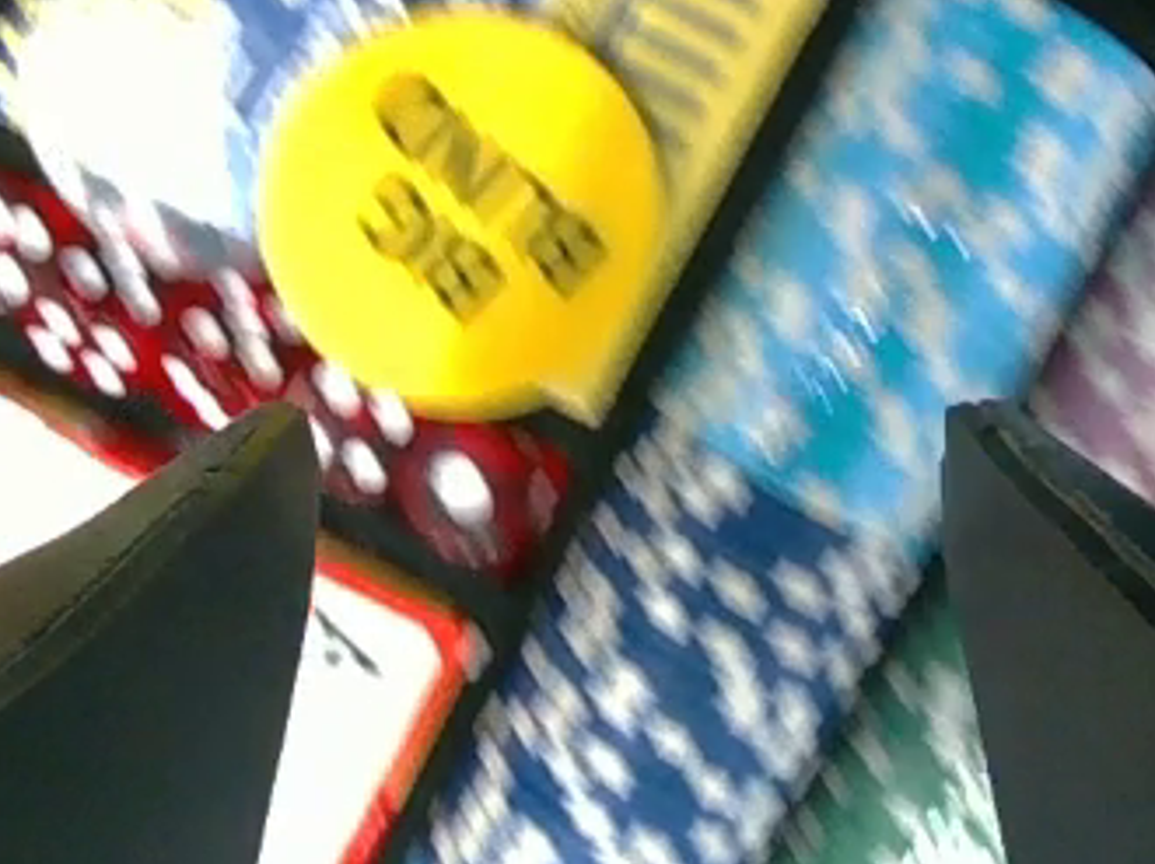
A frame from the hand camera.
**In the real world, how wide is the yellow BIG BLIND button? Report lengths in cm. Number only.**
5.0

